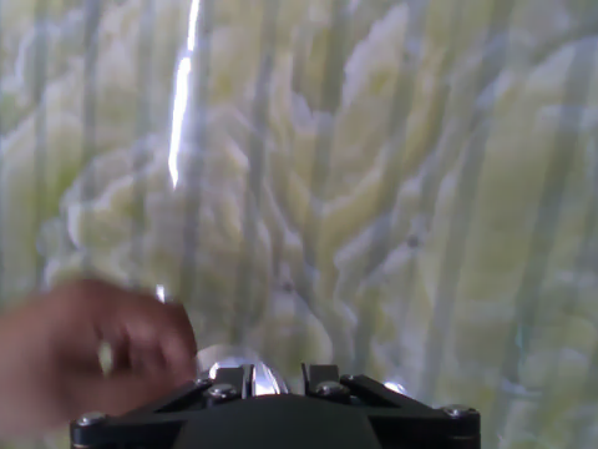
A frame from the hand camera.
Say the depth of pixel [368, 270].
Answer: 320 mm
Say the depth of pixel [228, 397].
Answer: 128 mm
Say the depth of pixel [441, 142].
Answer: 293 mm
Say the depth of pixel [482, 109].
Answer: 283 mm
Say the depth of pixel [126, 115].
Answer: 362 mm
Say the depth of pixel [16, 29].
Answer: 383 mm
